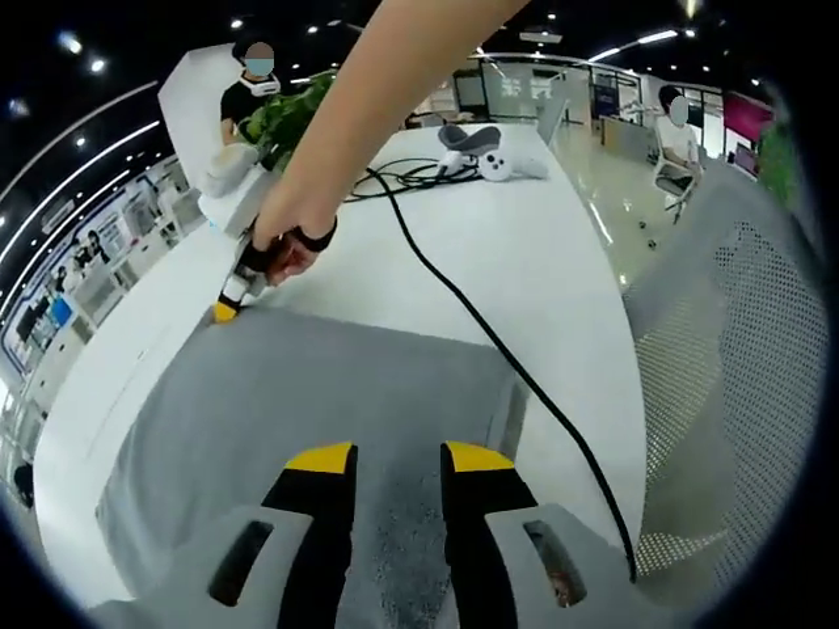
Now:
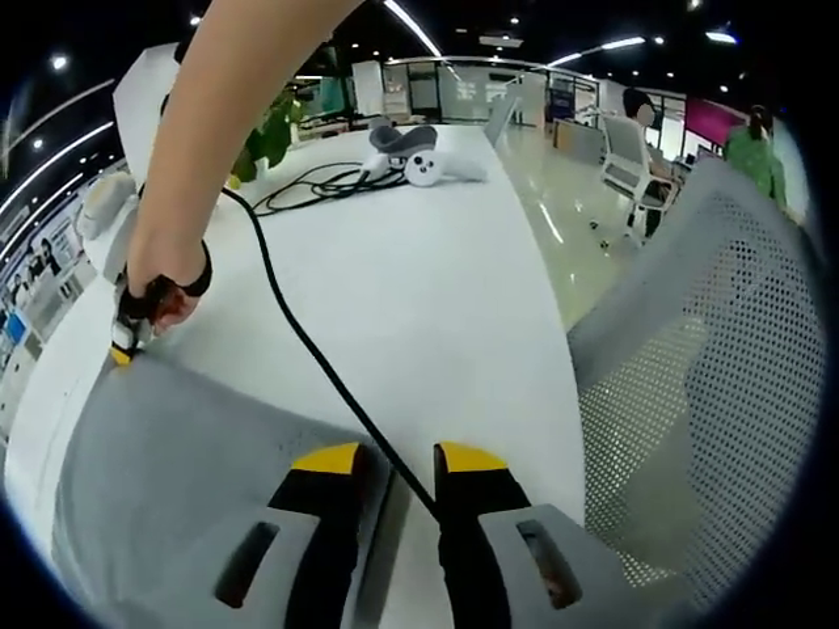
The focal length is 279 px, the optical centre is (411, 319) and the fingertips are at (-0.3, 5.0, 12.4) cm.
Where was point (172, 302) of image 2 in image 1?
[290, 257]
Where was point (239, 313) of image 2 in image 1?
[347, 281]
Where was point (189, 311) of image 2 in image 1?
[308, 264]
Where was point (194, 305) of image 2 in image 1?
[312, 261]
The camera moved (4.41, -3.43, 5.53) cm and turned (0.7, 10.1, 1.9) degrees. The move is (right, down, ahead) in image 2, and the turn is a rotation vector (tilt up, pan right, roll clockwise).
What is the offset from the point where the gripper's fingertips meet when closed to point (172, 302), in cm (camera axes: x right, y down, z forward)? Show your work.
Same point in image 1: (290, 257)
Lens distortion: too large to triangulate
Estimated depth ≈ 17.8 cm
Right of the camera ≈ -21.1 cm
Down from the camera ≈ -1.5 cm
Offset = (right, down, depth) - fingertips = (-21.1, -1.5, 17.8) - (-0.3, 5.0, 12.4) = (-20.8, -6.5, 5.4) cm
Between the fingers? no
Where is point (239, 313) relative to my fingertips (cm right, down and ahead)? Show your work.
Same point in image 1: (347, 281)
Lens distortion: too large to triangulate
Estimated depth ≈ 22.6 cm
Right of the camera ≈ -16.2 cm
Down from the camera ≈ -0.5 cm
Offset = (right, down, depth) - fingertips = (-16.2, -0.5, 22.6) - (-0.3, 5.0, 12.4) = (-15.9, -5.5, 10.2) cm
Between the fingers? no
